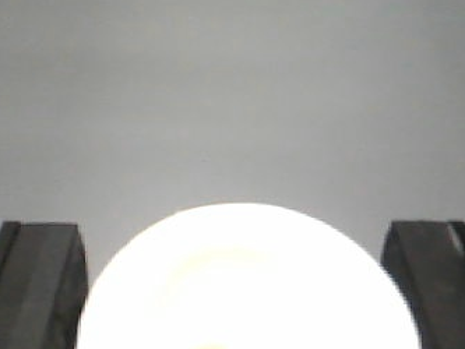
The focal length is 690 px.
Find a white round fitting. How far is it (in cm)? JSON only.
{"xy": [240, 321], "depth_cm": 12.3}
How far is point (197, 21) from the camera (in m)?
1.972
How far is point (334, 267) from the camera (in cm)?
11.9
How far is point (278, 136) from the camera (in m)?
1.661
